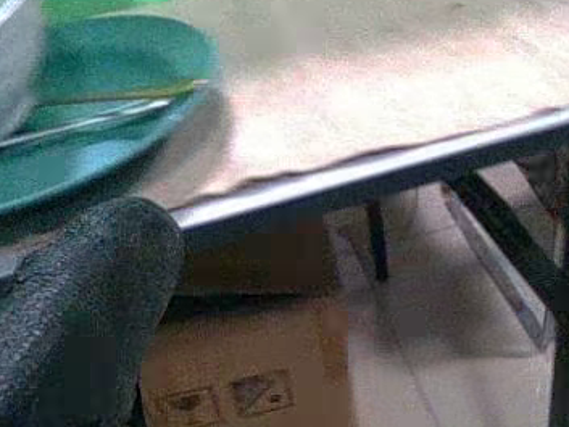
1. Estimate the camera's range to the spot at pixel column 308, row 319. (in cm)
56.1 cm.
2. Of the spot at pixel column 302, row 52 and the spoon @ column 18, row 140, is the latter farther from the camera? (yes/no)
No.
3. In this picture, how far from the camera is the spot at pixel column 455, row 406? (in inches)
37.3 in.
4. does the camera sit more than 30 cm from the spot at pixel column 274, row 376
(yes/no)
Yes.
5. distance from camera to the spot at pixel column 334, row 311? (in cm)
56.2 cm.
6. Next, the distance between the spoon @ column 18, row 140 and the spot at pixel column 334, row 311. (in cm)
29.6 cm.
